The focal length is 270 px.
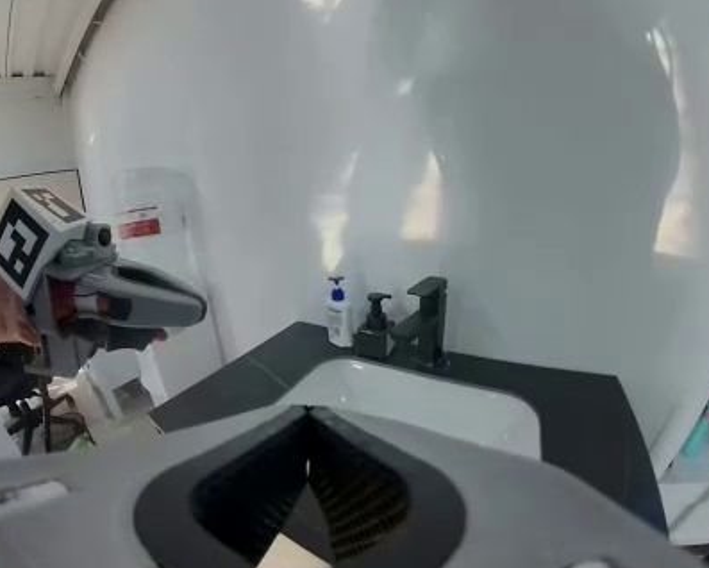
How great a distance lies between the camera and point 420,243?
1.829 feet

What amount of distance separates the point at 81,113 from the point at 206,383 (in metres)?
2.757

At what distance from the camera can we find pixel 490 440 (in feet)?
1.443

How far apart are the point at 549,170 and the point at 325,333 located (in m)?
0.607

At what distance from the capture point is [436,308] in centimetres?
50.2

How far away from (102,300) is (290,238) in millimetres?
571

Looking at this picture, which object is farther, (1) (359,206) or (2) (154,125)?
(2) (154,125)

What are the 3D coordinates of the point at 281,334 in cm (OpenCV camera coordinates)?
(-19.5, 13.9, 70.2)

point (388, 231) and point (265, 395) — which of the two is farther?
point (388, 231)

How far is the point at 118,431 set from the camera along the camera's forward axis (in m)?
1.076

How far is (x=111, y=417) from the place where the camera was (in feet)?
3.830

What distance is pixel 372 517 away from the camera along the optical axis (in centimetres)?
7.1

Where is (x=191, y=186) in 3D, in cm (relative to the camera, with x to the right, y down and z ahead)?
(-58.7, -35.9, 83.6)

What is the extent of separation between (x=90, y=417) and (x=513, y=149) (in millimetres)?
2336

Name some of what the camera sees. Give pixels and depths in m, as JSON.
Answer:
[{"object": "white pump bottle", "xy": [341, 315], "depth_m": 0.608}]

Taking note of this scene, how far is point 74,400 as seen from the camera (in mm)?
1213

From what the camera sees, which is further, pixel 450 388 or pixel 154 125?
pixel 154 125

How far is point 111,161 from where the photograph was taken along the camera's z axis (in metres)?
1.169
